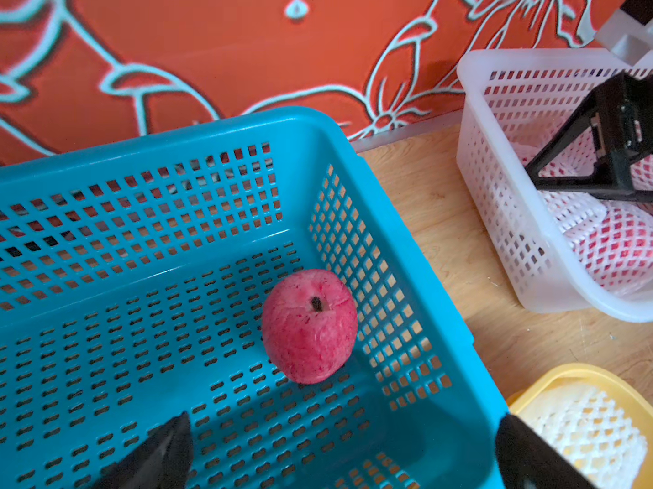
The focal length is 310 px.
Question: Straight-line distance, gripper fingertips to the blue basket seen at 185,134 (cm)? No need to be exact. Write numbers in words.
Answer: twenty centimetres

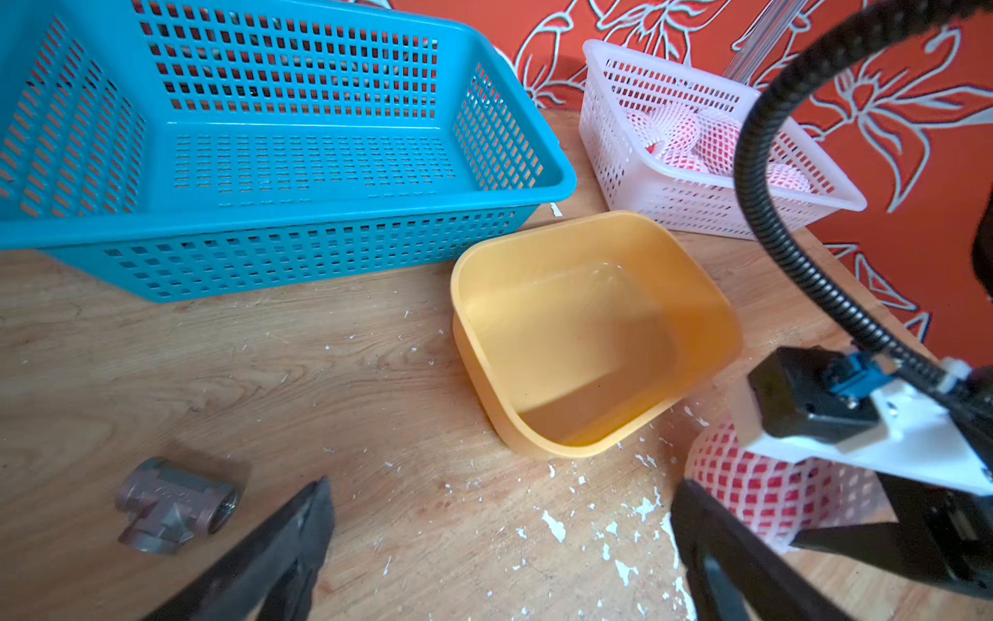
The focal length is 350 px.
Question: Straight-line distance, gripper fingertips to the larger basket seen at 269,269 (cm)? No need to be exact. Write numbers in words.
Answer: twenty-three centimetres

